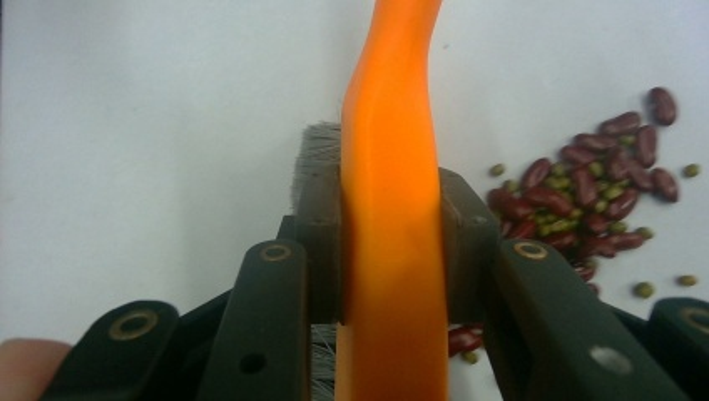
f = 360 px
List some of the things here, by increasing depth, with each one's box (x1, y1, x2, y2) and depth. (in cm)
1. red kidney bean: [448, 326, 482, 358], 12.5 cm
2. red kidney bean: [609, 232, 645, 251], 12.7 cm
3. red kidney bean: [577, 237, 615, 259], 12.7 cm
4. red kidney bean: [582, 214, 609, 236], 12.7 cm
5. red kidney bean: [542, 231, 579, 251], 12.8 cm
6. red kidney bean: [605, 187, 639, 221], 12.9 cm
7. red kidney bean: [505, 219, 537, 239], 13.0 cm
8. red kidney bean: [650, 167, 679, 202], 13.1 cm
9. red kidney bean: [522, 187, 574, 217], 13.1 cm
10. red kidney bean: [570, 167, 599, 209], 13.1 cm
11. red kidney bean: [500, 197, 535, 221], 13.2 cm
12. red kidney bean: [627, 159, 654, 192], 13.3 cm
13. red kidney bean: [605, 147, 629, 180], 13.4 cm
14. red kidney bean: [635, 125, 657, 169], 13.6 cm
15. red kidney bean: [574, 134, 619, 152], 13.7 cm
16. red kidney bean: [560, 145, 597, 165], 13.7 cm
17. red kidney bean: [520, 157, 552, 189], 13.7 cm
18. red kidney bean: [649, 87, 677, 125], 13.8 cm
19. red kidney bean: [599, 112, 640, 135], 13.9 cm

